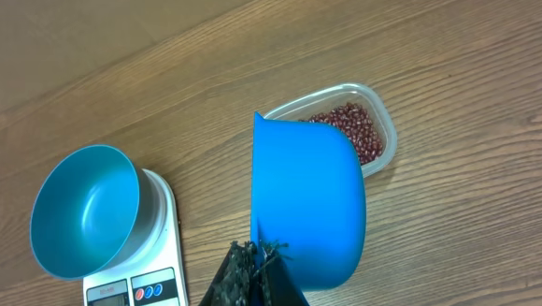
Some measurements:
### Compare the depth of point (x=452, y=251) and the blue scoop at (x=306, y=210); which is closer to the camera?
The blue scoop at (x=306, y=210).

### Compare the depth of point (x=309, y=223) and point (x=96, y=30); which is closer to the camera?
Point (x=309, y=223).

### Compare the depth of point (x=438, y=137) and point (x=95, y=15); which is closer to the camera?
Point (x=438, y=137).

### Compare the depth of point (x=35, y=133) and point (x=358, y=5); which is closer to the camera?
Point (x=358, y=5).

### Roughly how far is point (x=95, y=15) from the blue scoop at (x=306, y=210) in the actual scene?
About 57.9 cm.

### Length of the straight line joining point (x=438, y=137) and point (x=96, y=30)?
About 58.5 cm.

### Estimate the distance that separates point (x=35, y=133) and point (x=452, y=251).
About 74.0 cm.

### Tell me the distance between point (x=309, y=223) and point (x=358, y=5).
About 49.7 cm.

